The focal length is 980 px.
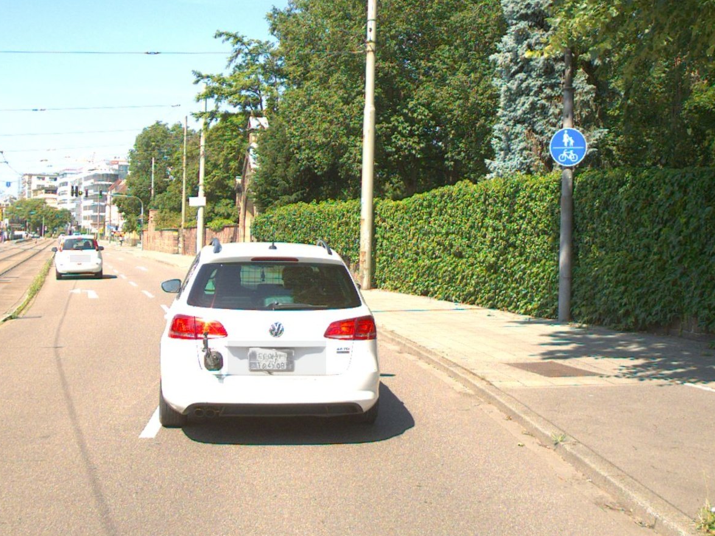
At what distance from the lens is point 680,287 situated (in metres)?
13.9

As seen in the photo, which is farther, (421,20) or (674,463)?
(421,20)

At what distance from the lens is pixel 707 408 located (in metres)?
8.20

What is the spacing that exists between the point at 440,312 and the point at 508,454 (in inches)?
394

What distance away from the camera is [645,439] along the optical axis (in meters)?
7.00

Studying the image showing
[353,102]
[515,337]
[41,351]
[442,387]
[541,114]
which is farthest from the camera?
[353,102]

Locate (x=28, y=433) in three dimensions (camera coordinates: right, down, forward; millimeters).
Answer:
(-2544, 1222, 7603)

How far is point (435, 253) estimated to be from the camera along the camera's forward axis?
74.5ft

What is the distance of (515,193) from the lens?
18258mm

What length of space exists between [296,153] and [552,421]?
33.7 m

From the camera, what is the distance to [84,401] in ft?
29.4

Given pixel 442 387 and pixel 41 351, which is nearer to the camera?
pixel 442 387

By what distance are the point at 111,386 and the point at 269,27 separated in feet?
135

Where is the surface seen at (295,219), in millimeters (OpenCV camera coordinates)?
(-2236, -1688, 35446)

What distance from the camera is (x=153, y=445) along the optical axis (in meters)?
6.98

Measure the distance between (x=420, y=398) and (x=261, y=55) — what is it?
134 feet

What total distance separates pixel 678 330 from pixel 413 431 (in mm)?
7449

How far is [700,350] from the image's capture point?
38.2ft

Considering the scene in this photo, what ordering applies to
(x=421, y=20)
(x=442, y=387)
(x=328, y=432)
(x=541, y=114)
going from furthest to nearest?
(x=421, y=20) > (x=541, y=114) > (x=442, y=387) > (x=328, y=432)

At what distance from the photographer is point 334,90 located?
38.7 metres

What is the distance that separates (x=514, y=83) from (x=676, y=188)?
26.5 feet

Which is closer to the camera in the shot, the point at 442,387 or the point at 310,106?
the point at 442,387

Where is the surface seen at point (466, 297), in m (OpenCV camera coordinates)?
(2.33, 0.60, 21.12)
